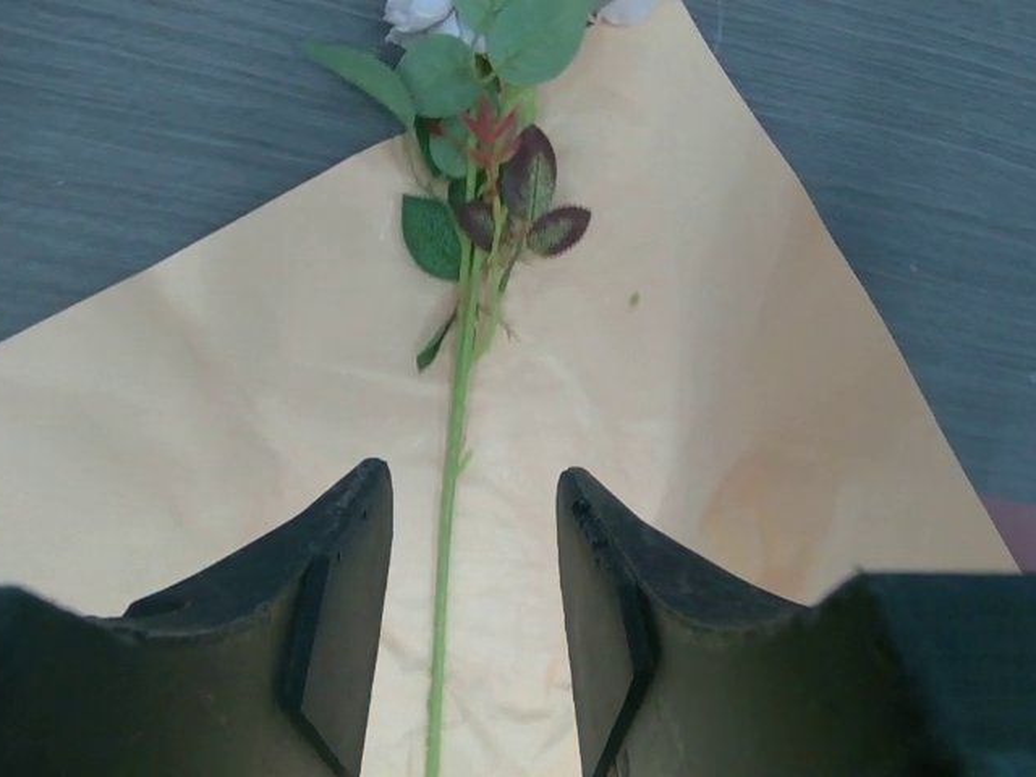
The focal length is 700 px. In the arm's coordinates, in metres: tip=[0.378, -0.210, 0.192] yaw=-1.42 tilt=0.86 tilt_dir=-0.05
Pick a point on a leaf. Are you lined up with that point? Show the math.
Leaf: pixel (352, 63)
Going straight down, the gripper lands at: (390, 420)
Error right in the image ≈ -0.017 m
Error up in the image ≈ 0.145 m
Image right, in the arm's axes = (cos(yaw), sin(yaw)) = (cos(-1.42), sin(-1.42)) = (0.150, -0.989)
Image up, in the arm's axes = (-sin(yaw), cos(yaw)) = (0.989, 0.150)
Move = error right × image right + error up × image up = -0.017 × (0.150, -0.989) + 0.145 × (0.989, 0.150) = (0.141, 0.039) m
Target = tip + move = (0.378, -0.210) + (0.141, 0.039) = (0.519, -0.171) m
Length of the move = √(0.141² + 0.039²) = 0.146 m
Lined up (within 0.02 m)? 0.146 ≥ 0.02, so no
